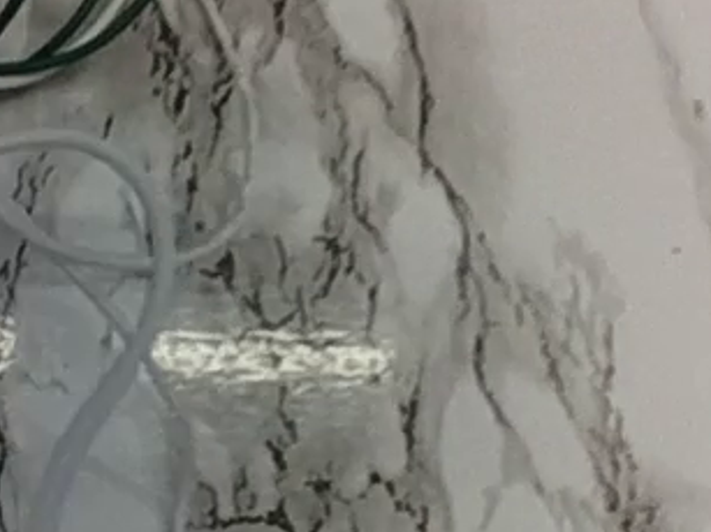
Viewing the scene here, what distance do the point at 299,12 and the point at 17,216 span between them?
6.0cm

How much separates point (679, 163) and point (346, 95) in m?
0.076

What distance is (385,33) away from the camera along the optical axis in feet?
0.463

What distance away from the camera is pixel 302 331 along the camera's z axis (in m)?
0.130

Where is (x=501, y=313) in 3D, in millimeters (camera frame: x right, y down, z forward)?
(26, 8, 143)

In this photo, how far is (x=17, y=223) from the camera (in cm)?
11.5

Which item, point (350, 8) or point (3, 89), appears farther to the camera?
point (350, 8)

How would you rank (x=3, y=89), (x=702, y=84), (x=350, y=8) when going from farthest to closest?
(x=702, y=84), (x=350, y=8), (x=3, y=89)

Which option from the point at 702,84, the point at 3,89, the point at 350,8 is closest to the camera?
the point at 3,89

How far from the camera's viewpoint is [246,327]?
4.98 inches

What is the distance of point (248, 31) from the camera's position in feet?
0.433

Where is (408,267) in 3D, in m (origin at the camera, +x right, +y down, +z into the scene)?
(0.009, 0.000, 0.137)

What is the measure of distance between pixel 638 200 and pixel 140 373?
0.103 metres

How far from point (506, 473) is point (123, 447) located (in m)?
0.068

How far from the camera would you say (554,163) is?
151 mm

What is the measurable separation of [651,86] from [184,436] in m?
0.119

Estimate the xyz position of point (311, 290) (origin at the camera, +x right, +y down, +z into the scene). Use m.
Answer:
(-0.007, 0.004, 0.131)

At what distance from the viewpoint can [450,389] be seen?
0.138m

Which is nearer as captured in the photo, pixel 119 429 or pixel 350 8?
pixel 119 429

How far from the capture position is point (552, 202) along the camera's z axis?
5.89 inches

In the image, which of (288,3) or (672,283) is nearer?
(288,3)

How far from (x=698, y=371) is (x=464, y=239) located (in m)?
0.062

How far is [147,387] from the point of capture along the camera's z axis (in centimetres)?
12.0
